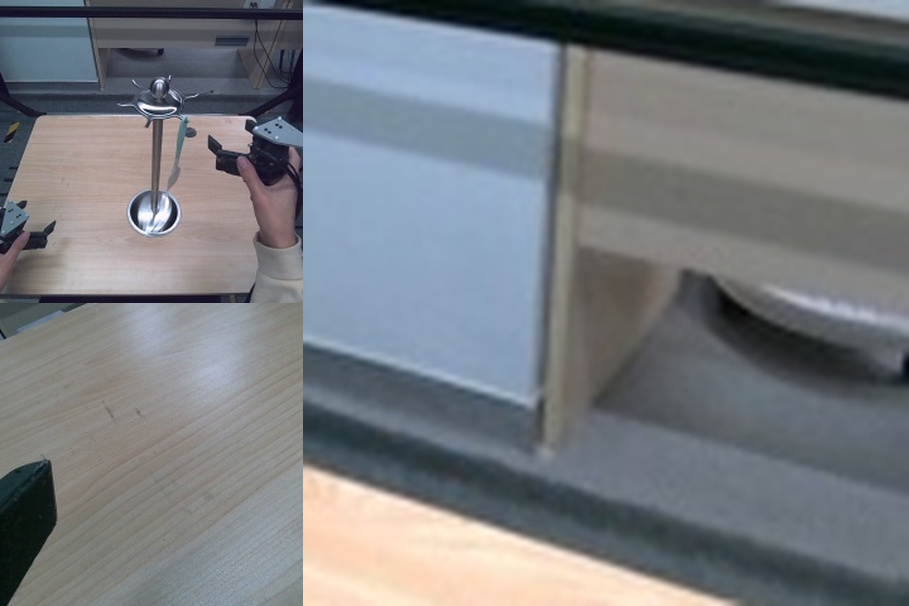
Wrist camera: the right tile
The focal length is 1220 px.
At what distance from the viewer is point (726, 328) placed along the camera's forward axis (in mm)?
2173

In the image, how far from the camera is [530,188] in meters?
1.61

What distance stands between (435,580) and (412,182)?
1.15 m

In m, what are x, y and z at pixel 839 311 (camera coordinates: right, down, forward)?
(0.368, 0.017, 2.018)

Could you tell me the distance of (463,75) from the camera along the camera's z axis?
1.57 m

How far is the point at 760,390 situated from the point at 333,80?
0.83 metres

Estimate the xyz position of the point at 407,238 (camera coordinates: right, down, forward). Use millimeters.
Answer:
(-282, -89, 1699)

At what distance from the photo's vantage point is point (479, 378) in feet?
5.76

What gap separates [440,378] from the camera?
1.78 metres

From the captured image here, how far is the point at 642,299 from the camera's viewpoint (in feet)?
6.67

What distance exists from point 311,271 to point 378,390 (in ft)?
0.67

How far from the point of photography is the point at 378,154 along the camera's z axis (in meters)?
1.67

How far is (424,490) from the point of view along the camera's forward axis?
5.440ft

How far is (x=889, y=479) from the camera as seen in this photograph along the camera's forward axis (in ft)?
5.85

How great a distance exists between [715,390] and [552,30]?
92.6cm

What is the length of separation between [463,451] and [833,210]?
0.63m

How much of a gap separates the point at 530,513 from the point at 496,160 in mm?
472

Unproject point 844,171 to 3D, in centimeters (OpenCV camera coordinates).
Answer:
(27.2, -15.1, 146.6)
